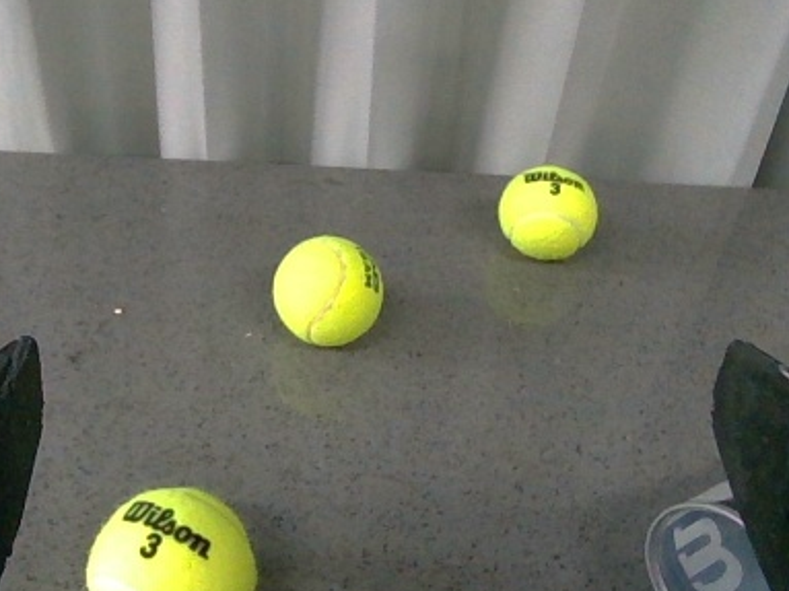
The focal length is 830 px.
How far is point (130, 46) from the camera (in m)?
0.68
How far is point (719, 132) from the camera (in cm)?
68.5
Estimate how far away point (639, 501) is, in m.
0.42
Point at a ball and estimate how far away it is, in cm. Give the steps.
Position in the image: (169, 569)
Edge pixels: (87, 578), (256, 578)
Span in pixels = 256 - 87 = 169 px
Actual span ≈ 6.6 cm
Distance = focal length × actual span / span in pixels = 830 × 6.6 / 169 = 32.4 cm
